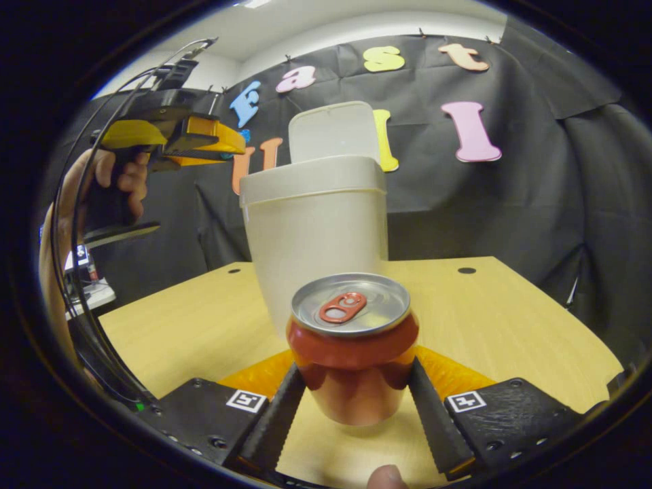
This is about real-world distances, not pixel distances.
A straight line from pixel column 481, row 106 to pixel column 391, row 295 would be 86.3 cm long.
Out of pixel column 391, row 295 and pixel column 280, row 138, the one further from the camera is pixel column 280, row 138.
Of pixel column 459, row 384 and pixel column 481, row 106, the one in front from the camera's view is pixel column 459, row 384.
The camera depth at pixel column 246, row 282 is 69.0 cm.
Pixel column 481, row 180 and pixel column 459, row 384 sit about 72.6 cm from each other.
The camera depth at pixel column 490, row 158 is 50.4 cm.
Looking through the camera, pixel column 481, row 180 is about 54.9 cm away.
